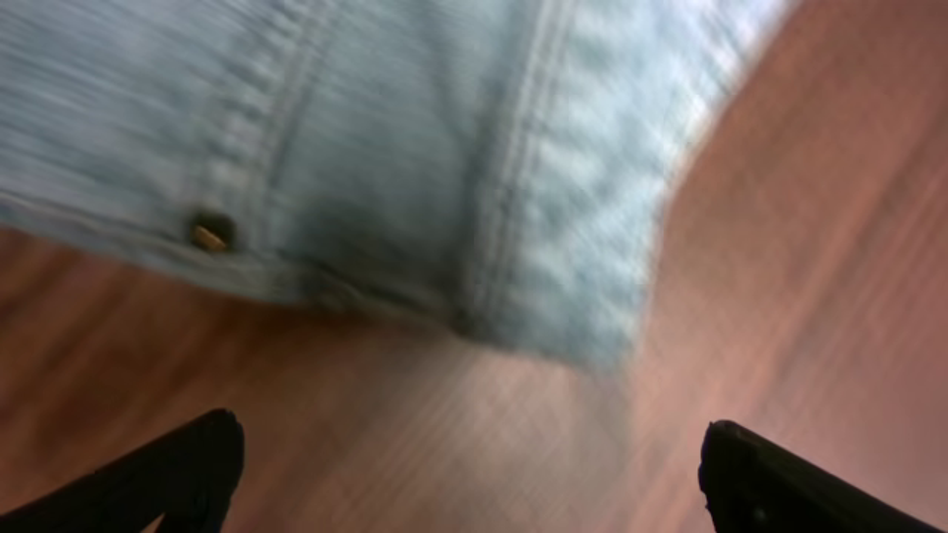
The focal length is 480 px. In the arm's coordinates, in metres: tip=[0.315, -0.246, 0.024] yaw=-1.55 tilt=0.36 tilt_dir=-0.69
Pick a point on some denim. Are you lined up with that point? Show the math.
Denim: at (436, 145)
Where the gripper would land: (440, 371)
Offset right in the image ≈ -0.001 m
Offset up in the image ≈ 0.059 m
Image right, in the arm's axes = (cos(yaw), sin(yaw)) = (cos(-1.55), sin(-1.55)) = (0.021, -1.000)
Image up, in the arm's axes = (-sin(yaw), cos(yaw)) = (1.000, 0.021)
Move = offset right × image right + offset up × image up = -0.001 × (0.021, -1.000) + 0.059 × (1.000, 0.021) = (0.059, 0.002) m
New position = tip + move = (0.315, -0.246) + (0.059, 0.002) = (0.374, -0.244) m
Distance to move = √(0.059² + 0.002²) = 0.059 m
Lined up (within 0.02 m)? 0.059 ≥ 0.02, so no
